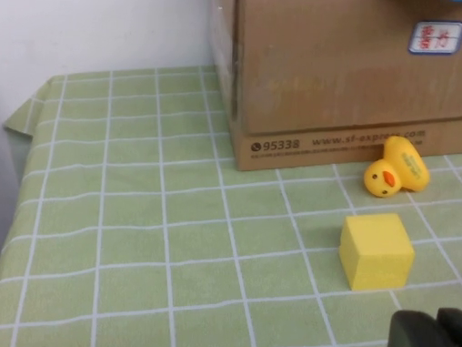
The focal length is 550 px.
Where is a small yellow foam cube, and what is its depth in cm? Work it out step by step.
Pixel: (375, 250)
Edge pixels: (374, 214), (379, 288)
Span in pixels = sqrt((379 - 374)**2 + (288 - 214)**2) = 74 px
Physical span ~ 5.0 cm
Depth = focal length * physical span / span in pixels = 550 * 5.0 / 74 = 37.2 cm
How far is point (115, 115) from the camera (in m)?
0.55
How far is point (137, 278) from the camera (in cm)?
38.2
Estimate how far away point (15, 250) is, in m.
0.41
